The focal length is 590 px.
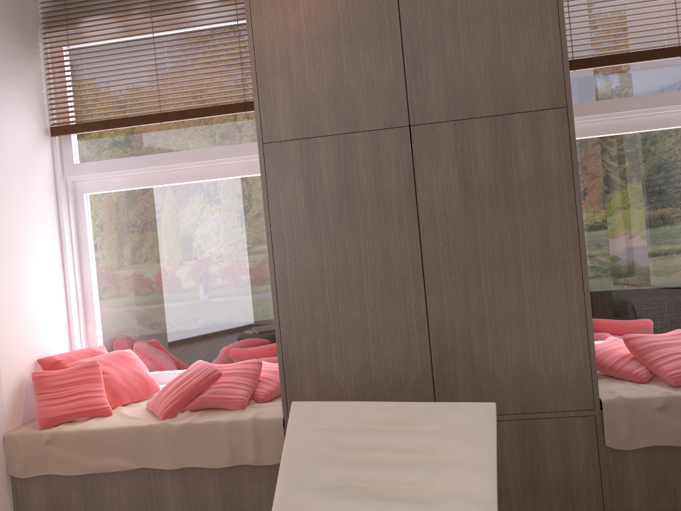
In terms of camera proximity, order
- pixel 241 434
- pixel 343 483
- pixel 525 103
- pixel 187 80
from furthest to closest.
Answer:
pixel 187 80 → pixel 241 434 → pixel 525 103 → pixel 343 483

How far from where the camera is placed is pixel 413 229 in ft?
8.68

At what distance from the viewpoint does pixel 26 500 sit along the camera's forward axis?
2915 millimetres

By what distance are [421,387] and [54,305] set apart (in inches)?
85.3

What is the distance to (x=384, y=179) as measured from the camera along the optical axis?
2660 mm

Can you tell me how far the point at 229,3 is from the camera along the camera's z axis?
3359 millimetres

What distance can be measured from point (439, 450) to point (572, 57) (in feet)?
7.47

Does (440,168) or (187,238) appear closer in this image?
(440,168)

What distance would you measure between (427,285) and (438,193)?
416 mm

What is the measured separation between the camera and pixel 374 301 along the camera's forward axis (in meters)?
2.68

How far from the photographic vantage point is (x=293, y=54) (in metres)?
2.71

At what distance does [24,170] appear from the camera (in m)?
3.25

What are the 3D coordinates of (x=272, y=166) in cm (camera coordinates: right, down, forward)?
(-32, -41, 273)

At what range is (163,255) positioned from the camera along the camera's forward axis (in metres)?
3.56

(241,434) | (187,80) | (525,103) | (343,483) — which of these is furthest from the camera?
(187,80)

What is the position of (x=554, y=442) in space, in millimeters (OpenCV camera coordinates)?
(939, 816, 2581)

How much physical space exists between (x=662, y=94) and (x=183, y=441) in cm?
300

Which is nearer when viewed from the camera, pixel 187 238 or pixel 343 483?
pixel 343 483

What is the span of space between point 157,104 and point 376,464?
2541mm

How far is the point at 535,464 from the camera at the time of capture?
2593 millimetres

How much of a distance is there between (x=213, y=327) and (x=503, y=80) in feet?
6.94

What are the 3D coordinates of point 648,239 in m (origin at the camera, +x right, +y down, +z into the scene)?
(1.67, -0.08, 3.20)

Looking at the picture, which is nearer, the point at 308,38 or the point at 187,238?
the point at 308,38
